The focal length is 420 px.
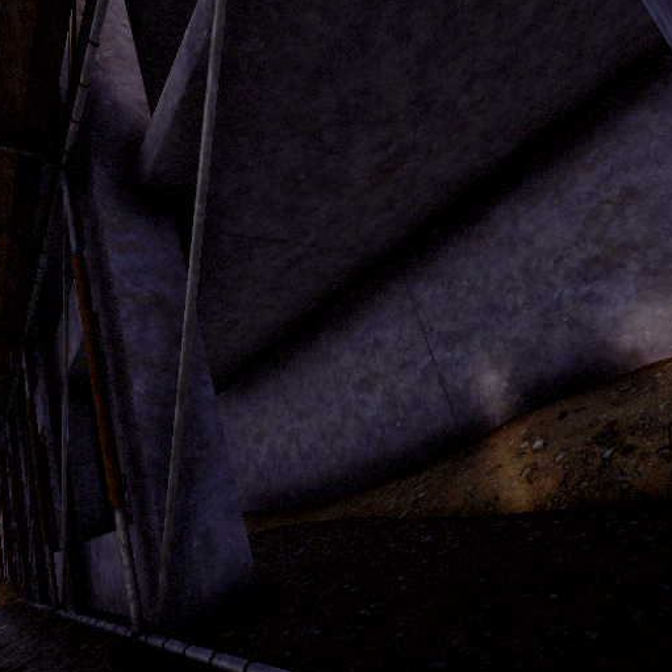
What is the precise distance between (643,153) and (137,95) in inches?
202

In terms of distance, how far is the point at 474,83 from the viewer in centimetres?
371

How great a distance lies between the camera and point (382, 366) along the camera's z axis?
6.97 meters

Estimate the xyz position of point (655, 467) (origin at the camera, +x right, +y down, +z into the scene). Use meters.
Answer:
(2.01, 0.83, 2.49)

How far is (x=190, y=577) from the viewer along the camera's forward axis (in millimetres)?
2932

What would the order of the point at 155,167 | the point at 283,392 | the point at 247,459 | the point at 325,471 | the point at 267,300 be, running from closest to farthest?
the point at 155,167, the point at 267,300, the point at 325,471, the point at 283,392, the point at 247,459

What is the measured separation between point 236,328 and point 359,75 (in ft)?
16.2

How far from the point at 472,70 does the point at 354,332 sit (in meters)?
4.53

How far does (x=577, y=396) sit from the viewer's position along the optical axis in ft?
13.7

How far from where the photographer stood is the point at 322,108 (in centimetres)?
354

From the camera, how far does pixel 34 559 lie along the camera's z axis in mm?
8642

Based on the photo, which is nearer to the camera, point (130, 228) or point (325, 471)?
point (130, 228)

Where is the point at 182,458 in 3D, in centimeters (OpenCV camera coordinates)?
(-116, 93, 324)

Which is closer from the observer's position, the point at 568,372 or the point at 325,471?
the point at 568,372

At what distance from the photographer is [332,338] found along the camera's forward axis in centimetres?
793

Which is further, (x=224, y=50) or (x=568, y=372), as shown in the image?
(x=568, y=372)

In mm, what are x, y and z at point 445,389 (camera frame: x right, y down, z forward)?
(1606, 798, 6024)

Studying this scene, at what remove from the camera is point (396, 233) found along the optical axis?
5869 mm

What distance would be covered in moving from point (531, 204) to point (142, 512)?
16.8ft

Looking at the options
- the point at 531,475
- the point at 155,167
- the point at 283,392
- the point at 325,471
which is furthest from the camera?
the point at 283,392

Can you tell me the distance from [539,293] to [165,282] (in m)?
4.11

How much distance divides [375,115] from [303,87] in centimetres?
74

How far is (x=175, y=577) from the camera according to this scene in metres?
2.88
